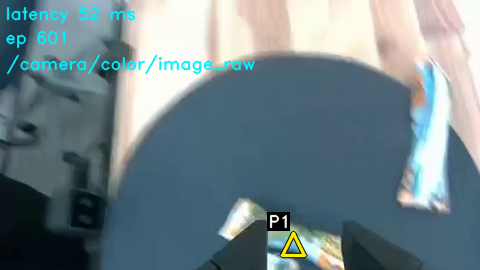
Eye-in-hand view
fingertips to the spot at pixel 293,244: 167 mm.
